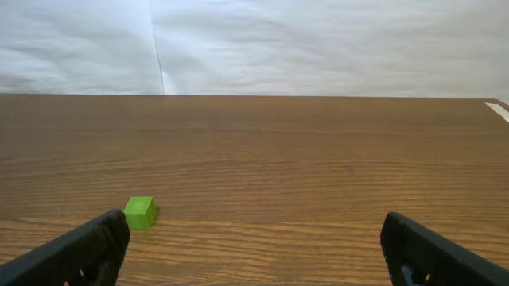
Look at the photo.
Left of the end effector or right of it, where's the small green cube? left
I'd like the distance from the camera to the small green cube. 28.9 cm
